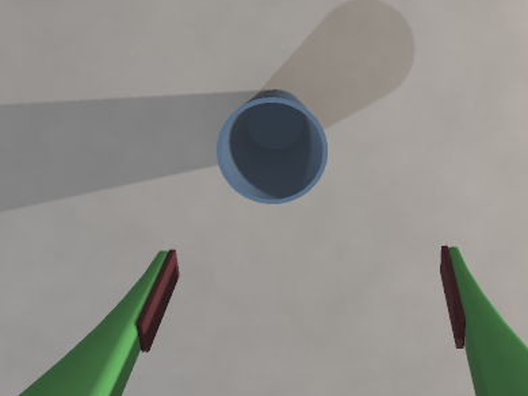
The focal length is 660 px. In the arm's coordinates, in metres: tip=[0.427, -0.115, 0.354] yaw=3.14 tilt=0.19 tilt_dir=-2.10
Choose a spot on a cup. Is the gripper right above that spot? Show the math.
Cup: pixel (272, 149)
Spot straight below the gripper: (294, 57)
Error right in the picture: about -0.018 m
Error up in the picture: about -0.065 m
Picture right, in the arm's axes = (cos(yaw), sin(yaw)) = (cos(3.14), sin(3.14)) = (-1.000, 0.002)
Picture up, in the arm's axes = (-sin(yaw), cos(yaw)) = (-0.002, -1.000)
Move = error right * picture right + error up * picture up = -0.018 * (-1.000, 0.002) + (-0.065) * (-0.002, -1.000) = (0.018, 0.065) m
Goal = tip + move = (0.427, -0.115) + (0.018, 0.065) = (0.445, -0.050) m
Length of the move = sqrt(0.018^2 + 0.065^2) = 0.067 m
Lined up (within 0.02 m)? 0.067 >= 0.02, so no
